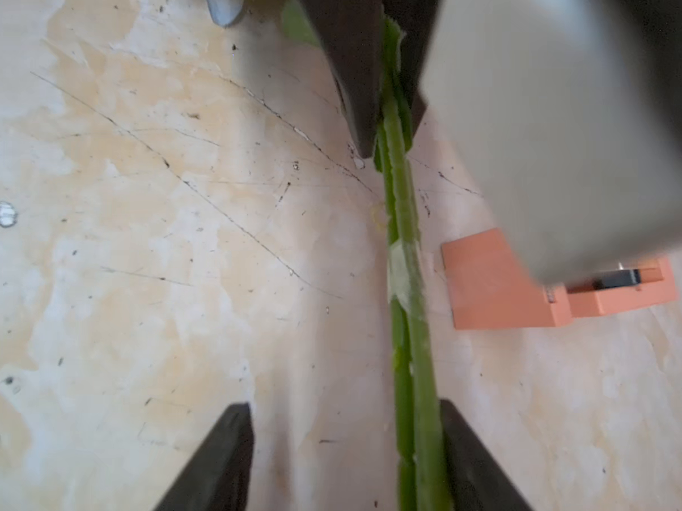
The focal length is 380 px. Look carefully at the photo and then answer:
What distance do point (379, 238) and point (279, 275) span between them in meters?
0.058

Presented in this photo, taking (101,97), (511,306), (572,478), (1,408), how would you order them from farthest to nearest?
1. (572,478)
2. (511,306)
3. (101,97)
4. (1,408)

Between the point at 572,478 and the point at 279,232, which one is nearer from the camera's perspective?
the point at 279,232

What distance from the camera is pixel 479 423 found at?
208 millimetres

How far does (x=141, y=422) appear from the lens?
136 millimetres

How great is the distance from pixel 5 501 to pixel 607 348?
32.7cm

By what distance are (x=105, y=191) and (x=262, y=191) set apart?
0.204 feet

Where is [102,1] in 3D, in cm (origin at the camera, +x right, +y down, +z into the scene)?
(-10.2, -10.1, 15.2)

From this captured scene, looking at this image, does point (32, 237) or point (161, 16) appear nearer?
point (32, 237)

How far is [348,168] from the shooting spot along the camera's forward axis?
0.197 meters

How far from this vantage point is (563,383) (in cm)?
24.6

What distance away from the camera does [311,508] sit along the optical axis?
0.524 ft

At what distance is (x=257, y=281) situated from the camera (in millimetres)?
164

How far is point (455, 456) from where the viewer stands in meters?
0.083

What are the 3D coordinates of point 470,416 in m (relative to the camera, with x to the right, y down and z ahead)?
(0.067, 0.077, 0.206)

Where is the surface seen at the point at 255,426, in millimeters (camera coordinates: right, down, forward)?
(-34, 62, 154)

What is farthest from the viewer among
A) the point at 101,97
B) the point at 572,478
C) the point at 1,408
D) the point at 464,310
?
the point at 572,478

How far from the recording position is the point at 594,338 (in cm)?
27.1

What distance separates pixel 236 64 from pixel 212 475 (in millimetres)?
161

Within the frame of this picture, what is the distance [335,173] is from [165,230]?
8.5cm

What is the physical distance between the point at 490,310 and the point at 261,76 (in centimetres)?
15.5

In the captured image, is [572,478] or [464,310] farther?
[572,478]

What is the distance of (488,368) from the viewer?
8.60 inches
